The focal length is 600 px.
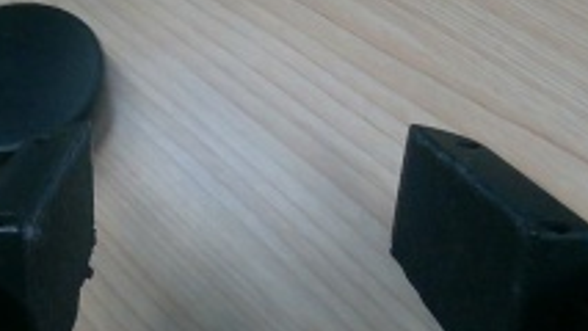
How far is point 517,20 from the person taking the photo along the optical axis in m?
0.19

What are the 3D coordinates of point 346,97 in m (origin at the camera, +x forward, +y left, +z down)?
(0.167, -0.013, -0.018)

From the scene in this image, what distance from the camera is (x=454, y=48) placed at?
0.599 feet

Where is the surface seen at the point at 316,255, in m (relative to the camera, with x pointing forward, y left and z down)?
(0.142, -0.004, 0.021)

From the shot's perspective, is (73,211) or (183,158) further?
(183,158)

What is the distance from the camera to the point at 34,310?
2.31 inches

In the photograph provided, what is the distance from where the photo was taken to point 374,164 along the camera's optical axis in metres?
0.16

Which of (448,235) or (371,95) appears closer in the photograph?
(448,235)

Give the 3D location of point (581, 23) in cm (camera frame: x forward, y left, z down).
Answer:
(19.6, -8.4, -4.3)

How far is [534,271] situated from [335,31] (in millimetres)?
120

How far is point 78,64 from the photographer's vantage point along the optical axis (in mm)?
138

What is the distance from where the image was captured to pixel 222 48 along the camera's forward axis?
0.17 m

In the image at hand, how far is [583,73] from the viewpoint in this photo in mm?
185

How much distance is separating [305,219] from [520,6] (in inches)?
4.05

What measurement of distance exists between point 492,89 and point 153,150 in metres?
0.10

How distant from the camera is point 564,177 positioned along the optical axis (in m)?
0.17

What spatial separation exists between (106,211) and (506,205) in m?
0.09

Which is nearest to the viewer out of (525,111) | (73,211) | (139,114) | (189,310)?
(73,211)

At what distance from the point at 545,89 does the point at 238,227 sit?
0.10 metres

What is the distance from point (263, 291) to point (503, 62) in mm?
99

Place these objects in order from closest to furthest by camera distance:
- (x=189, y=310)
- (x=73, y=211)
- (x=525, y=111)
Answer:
(x=73, y=211) → (x=189, y=310) → (x=525, y=111)

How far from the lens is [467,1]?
0.19 metres
